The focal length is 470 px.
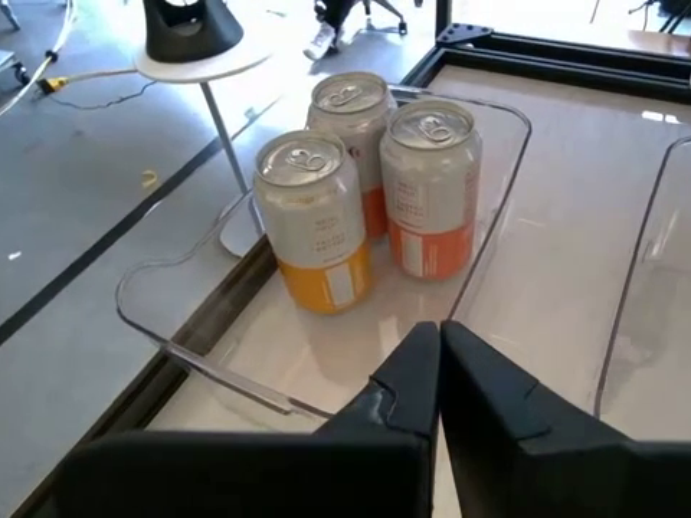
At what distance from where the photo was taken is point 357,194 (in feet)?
0.949

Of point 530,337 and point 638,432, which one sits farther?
point 530,337

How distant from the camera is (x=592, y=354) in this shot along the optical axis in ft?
1.003

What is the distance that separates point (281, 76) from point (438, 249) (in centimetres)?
237.8

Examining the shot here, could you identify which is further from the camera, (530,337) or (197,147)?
(197,147)

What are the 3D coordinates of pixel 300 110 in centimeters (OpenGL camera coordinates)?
(-20.8, 69.8, -221.3)

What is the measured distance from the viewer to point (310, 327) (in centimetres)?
35.2

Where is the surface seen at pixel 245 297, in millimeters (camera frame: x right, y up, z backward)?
(-78, -30, -375)

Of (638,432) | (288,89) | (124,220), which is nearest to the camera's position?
(638,432)

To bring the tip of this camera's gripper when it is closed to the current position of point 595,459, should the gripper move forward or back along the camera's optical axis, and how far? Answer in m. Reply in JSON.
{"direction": "back", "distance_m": 0.072}

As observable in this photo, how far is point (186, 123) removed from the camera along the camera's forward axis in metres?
2.295

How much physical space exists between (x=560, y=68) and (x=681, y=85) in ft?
0.424

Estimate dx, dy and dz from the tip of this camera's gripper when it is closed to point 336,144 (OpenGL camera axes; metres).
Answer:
(-0.024, 0.090, -0.180)

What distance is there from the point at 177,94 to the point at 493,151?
7.829 ft

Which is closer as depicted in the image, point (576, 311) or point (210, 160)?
point (576, 311)

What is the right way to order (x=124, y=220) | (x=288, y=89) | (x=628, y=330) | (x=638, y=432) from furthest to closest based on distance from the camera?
(x=288, y=89) > (x=124, y=220) > (x=628, y=330) > (x=638, y=432)

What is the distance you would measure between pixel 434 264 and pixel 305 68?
2.402 metres

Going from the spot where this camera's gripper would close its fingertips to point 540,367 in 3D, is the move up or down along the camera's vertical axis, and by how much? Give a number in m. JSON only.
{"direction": "down", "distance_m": 0.053}

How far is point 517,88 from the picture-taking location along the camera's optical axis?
541mm

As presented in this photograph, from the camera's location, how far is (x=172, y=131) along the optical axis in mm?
2261

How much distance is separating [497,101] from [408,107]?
275 millimetres

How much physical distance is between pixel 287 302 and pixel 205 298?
0.064 meters

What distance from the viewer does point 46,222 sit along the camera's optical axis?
6.305ft

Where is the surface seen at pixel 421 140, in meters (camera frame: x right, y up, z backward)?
(0.046, 0.072, -0.281)

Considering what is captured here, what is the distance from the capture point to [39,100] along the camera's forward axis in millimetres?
2639

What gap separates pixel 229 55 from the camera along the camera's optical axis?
3.958 ft

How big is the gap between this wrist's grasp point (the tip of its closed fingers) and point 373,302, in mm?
250
